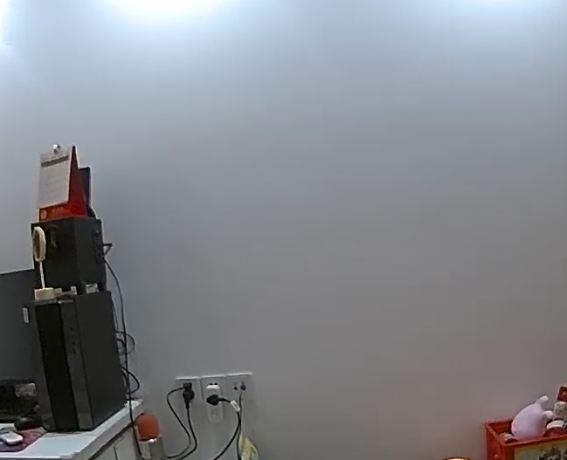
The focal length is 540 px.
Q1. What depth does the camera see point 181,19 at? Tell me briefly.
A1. Close to 1.7 m.

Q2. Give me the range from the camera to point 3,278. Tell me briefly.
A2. Close to 1.5 m.

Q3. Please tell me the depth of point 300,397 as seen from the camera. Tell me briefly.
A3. Estimated at 1.6 m.

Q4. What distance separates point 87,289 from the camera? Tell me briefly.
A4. Maybe 1.5 m.

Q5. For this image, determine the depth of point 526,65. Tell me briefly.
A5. That's 1.6 m.

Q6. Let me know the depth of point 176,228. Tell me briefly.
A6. Looks like 1.7 m.

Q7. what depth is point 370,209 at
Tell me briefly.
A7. I'd estimate 1.6 m.

